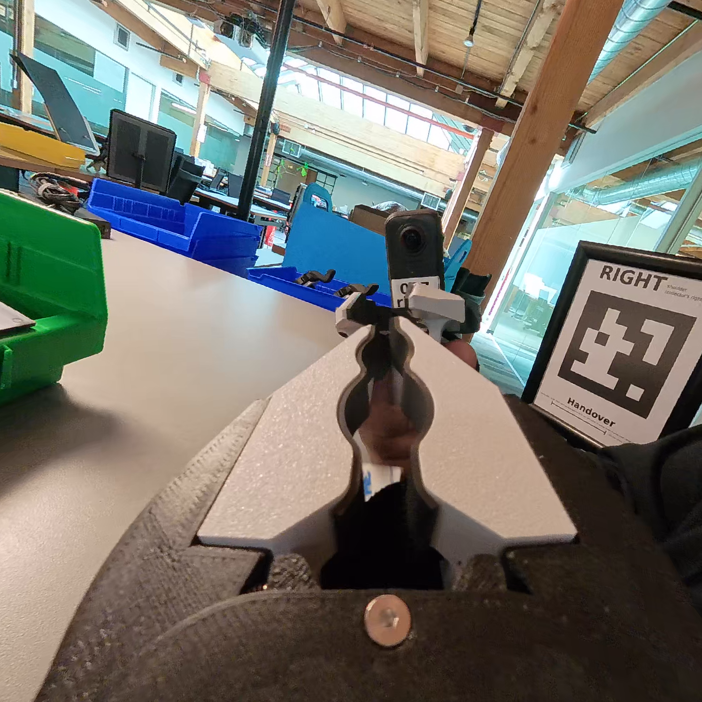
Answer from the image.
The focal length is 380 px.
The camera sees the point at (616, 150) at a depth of 378.8 centimetres.
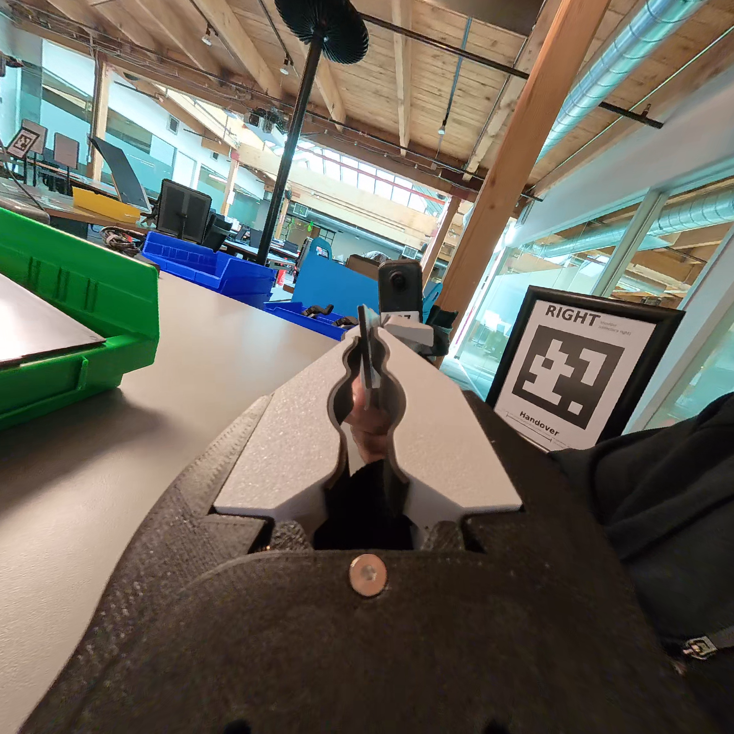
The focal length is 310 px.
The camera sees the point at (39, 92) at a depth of 492.2 centimetres.
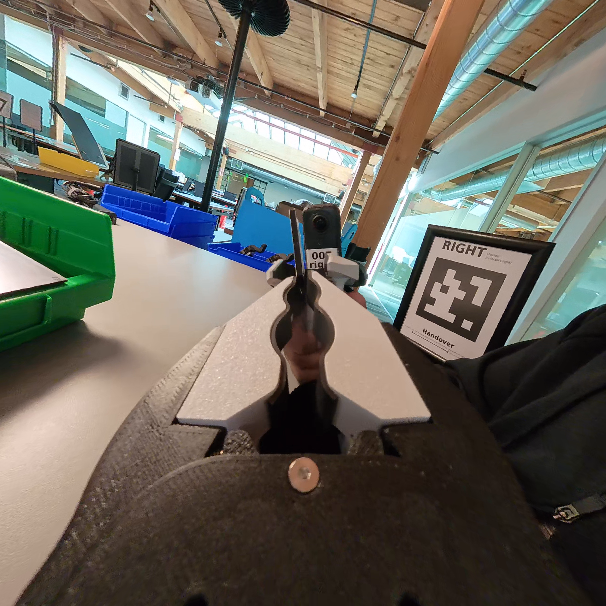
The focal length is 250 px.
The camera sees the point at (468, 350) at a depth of 55.3 centimetres.
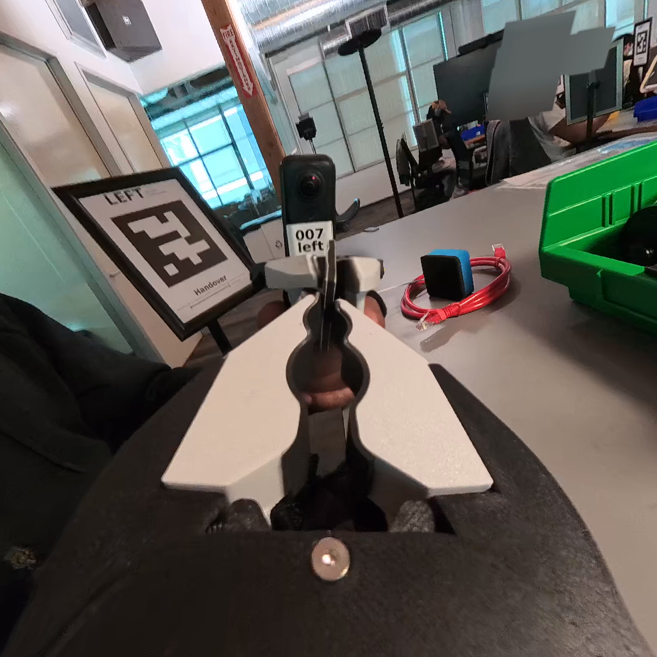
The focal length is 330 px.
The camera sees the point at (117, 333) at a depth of 240.8 centimetres.
